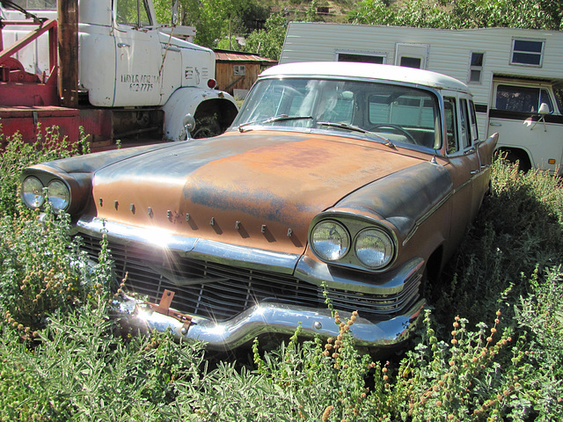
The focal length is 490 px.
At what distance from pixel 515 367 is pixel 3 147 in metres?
4.78

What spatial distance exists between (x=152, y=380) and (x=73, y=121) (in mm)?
4219

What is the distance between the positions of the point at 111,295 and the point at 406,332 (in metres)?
1.47

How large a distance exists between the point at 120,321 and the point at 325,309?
1.05 meters

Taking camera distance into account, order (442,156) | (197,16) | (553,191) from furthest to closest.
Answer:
(197,16) > (553,191) > (442,156)

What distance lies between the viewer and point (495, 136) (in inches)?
222

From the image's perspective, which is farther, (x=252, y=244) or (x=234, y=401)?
(x=252, y=244)

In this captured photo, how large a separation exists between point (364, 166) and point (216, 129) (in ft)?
15.5

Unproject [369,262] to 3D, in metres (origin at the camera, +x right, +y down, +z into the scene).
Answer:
(0.39, 0.23, 2.16)

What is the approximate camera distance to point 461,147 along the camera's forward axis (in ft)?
12.5

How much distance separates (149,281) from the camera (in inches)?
107

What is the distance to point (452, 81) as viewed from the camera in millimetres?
3965

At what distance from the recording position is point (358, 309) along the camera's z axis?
227 centimetres

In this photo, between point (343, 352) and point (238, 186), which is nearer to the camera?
point (343, 352)

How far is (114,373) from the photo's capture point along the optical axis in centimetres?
205

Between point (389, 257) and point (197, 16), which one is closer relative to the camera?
point (389, 257)

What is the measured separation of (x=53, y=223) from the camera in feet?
8.64

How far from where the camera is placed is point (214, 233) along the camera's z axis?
2.46 meters

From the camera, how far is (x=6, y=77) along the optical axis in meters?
5.43

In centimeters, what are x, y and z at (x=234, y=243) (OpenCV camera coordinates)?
(-23, 16, 242)

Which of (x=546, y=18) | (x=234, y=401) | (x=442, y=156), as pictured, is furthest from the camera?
(x=546, y=18)

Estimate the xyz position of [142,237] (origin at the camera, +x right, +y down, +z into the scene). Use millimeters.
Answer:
(-718, 138, 2543)

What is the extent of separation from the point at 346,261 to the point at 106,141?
475 cm
